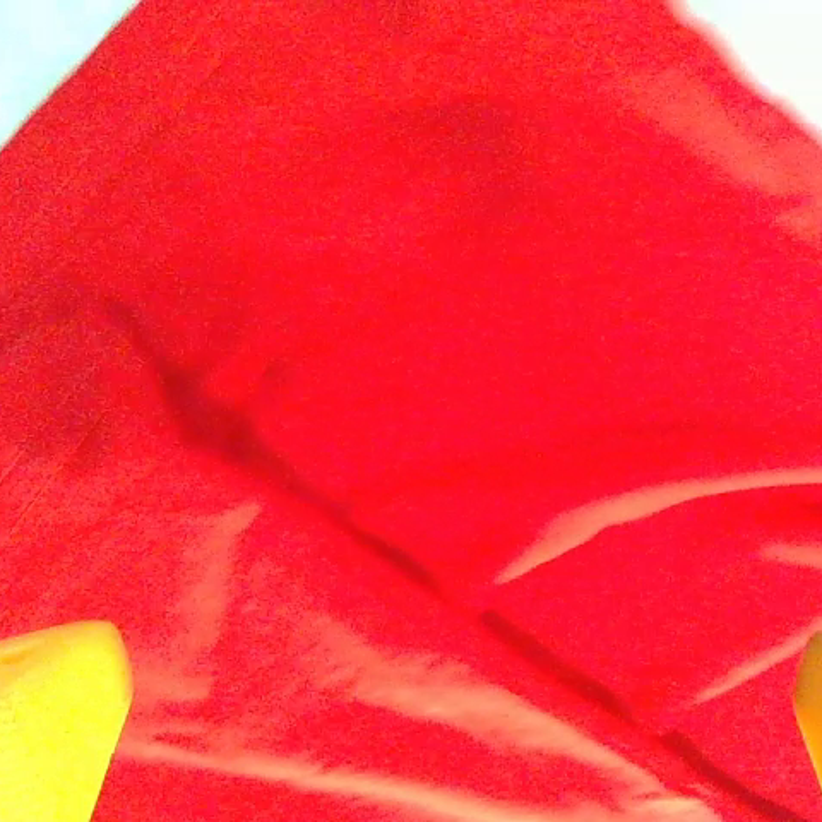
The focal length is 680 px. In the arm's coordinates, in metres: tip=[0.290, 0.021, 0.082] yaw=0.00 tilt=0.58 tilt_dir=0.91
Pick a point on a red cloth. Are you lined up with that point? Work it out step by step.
Red cloth: pixel (446, 367)
Spot straight below the gripper: (350, 559)
Gap right in the image ≈ 0.023 m
Gap up in the image ≈ 0.045 m
Image right, in the arm's axes = (cos(yaw), sin(yaw)) = (cos(0.00), sin(0.00)) = (1.000, 0.000)
Image up, in the arm's axes = (-sin(yaw), cos(yaw)) = (0.000, 1.000)
Move = gap right · image right + gap up · image up = 0.023 · (1.000, 0.000) + 0.045 · (0.000, 1.000) = (0.023, 0.045) m
Target = tip + move = (0.290, 0.021) + (0.023, 0.045) = (0.313, 0.066) m
Length of the move = √(0.023² + 0.045²) = 0.051 m
Lined up (within 0.02 m)? 0.051 ≥ 0.02, so no
